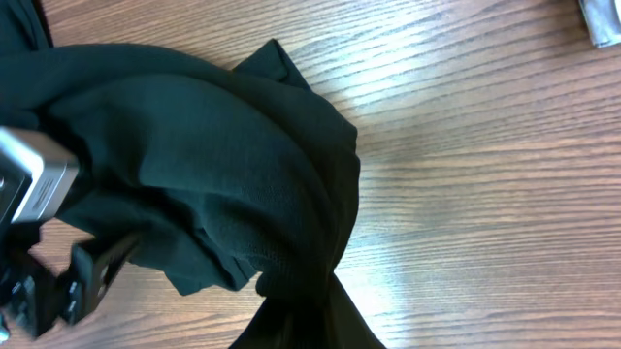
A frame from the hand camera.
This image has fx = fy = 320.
From the camera's point of view, which is nearer: the spot at (x=389, y=313) or the spot at (x=256, y=92)? Return JSON.
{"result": "spot at (x=256, y=92)"}
how far away is the spot at (x=539, y=156) from the camera in this shot
[mm] Return JSON.
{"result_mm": 268}
Estimate the camera's range to the spot at (x=218, y=315). [mm] Return JSON.
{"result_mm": 387}
does the spot at (x=135, y=89) sit closer to the lens than the spot at (x=379, y=330) does
Return JSON.
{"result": true}
